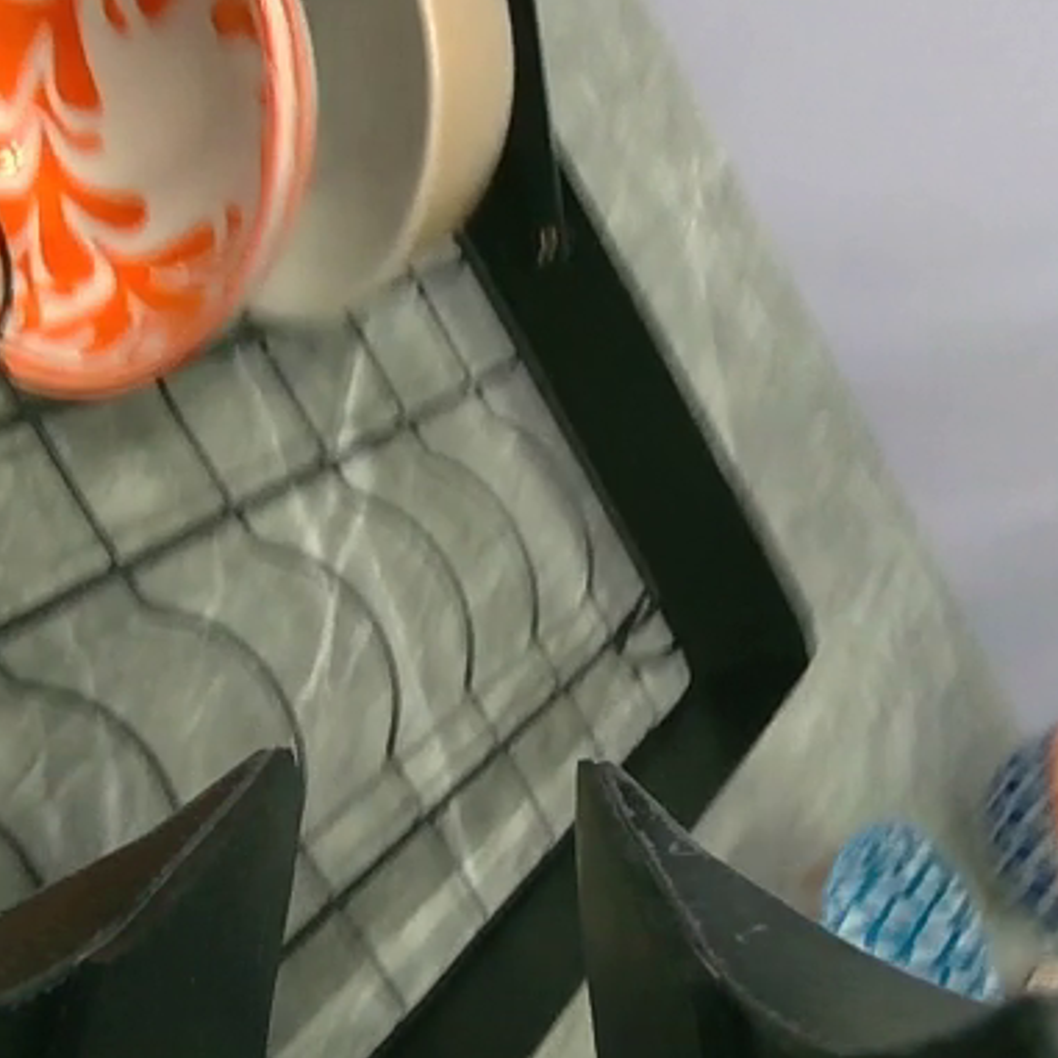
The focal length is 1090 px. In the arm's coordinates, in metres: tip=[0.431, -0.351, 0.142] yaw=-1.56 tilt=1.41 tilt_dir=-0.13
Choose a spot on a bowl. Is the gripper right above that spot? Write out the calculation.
Bowl: at (123, 115)
Where the gripper would land: (80, 923)
Offset right in the picture ~ -0.044 m (as if seen from straight overhead; perspective puts the point's pixel right of the landing spot)
Offset up in the picture ~ 0.168 m
Picture right, in the arm's axes = (cos(yaw), sin(yaw)) = (cos(-1.56), sin(-1.56)) = (0.011, -1.000)
Picture up, in the arm's axes = (-sin(yaw), cos(yaw)) = (1.000, 0.011)
Move = offset right * picture right + offset up * picture up = -0.044 * (0.011, -1.000) + 0.168 * (1.000, 0.011) = (0.168, 0.046) m
Goal = tip + move = (0.431, -0.351) + (0.168, 0.046) = (0.599, -0.305) m
Distance to move = sqrt(0.168**2 + 0.046**2) = 0.174 m
Lined up (within 0.02 m)? 0.174 >= 0.02, so no
